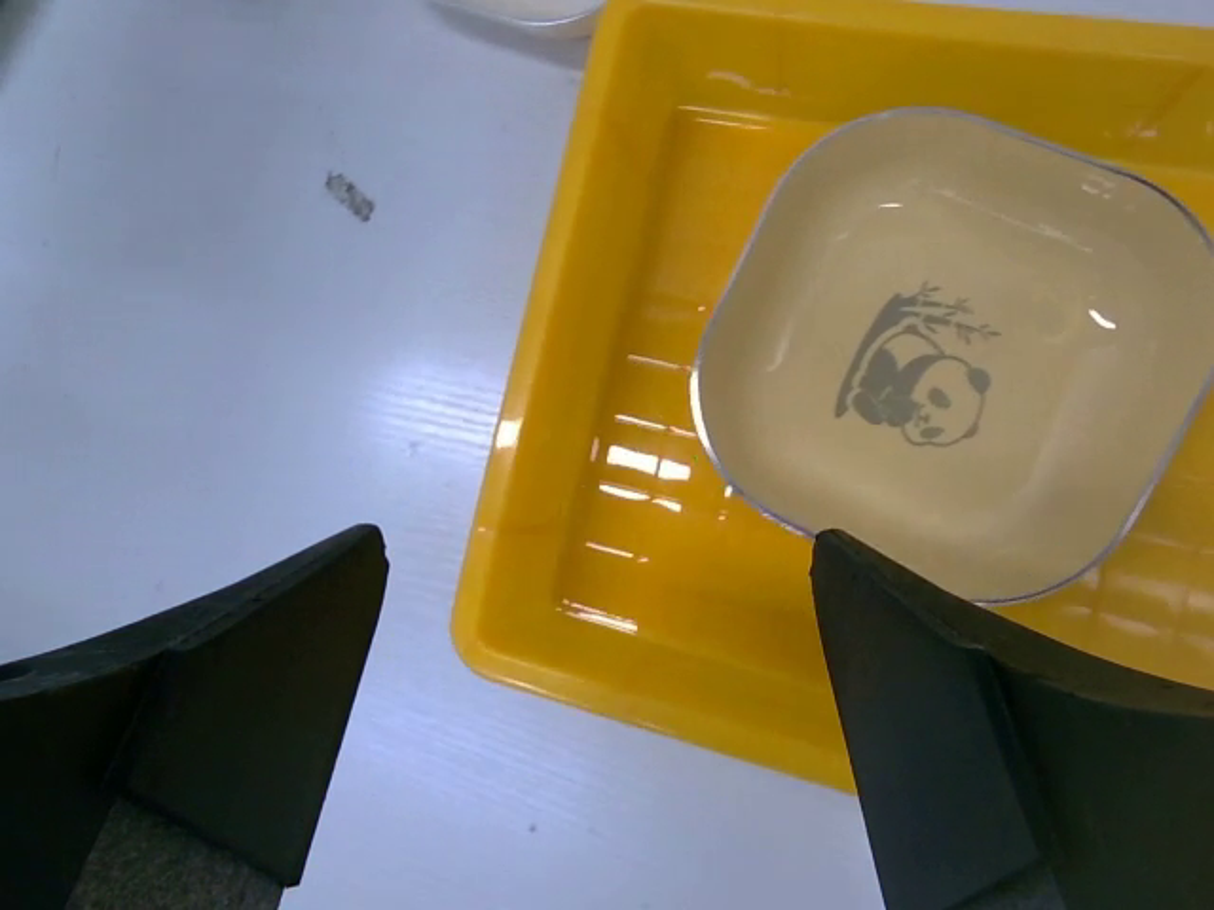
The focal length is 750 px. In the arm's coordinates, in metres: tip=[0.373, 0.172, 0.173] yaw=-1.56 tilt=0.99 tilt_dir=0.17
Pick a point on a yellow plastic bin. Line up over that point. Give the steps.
Yellow plastic bin: pixel (626, 569)
Going straight down, the gripper lands at: (703, 533)
Offset right in the picture ~ -0.031 m
Offset up in the picture ~ -0.015 m
Picture right, in the arm's axes = (cos(yaw), sin(yaw)) = (cos(-1.56), sin(-1.56)) = (0.011, -1.000)
Picture up, in the arm's axes = (-sin(yaw), cos(yaw)) = (1.000, 0.011)
Move = offset right * picture right + offset up * picture up = -0.031 * (0.011, -1.000) + (-0.015) * (1.000, 0.011) = (-0.015, 0.031) m
Goal = tip + move = (0.373, 0.172) + (-0.015, 0.031) = (0.358, 0.203) m
Distance to move = sqrt((-0.015)**2 + 0.031**2) = 0.034 m
Lined up to begin with (within 0.02 m)? 0.034 >= 0.02, so no
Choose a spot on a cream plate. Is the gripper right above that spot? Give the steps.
Cream plate: pixel (949, 361)
Going straight down, the gripper lands at: (703, 533)
Offset right in the picture ~ 0.092 m
Offset up in the picture ~ 0.062 m
Picture right, in the arm's axes = (cos(yaw), sin(yaw)) = (cos(-1.56), sin(-1.56)) = (0.011, -1.000)
Picture up, in the arm's axes = (-sin(yaw), cos(yaw)) = (1.000, 0.011)
Move = offset right * picture right + offset up * picture up = 0.092 * (0.011, -1.000) + 0.062 * (1.000, 0.011) = (0.063, -0.091) m
Goal = tip + move = (0.373, 0.172) + (0.063, -0.091) = (0.436, 0.081) m
Distance to move = sqrt(0.063**2 + (-0.091)**2) = 0.111 m
Lined up (within 0.02 m)? 0.111 >= 0.02, so no
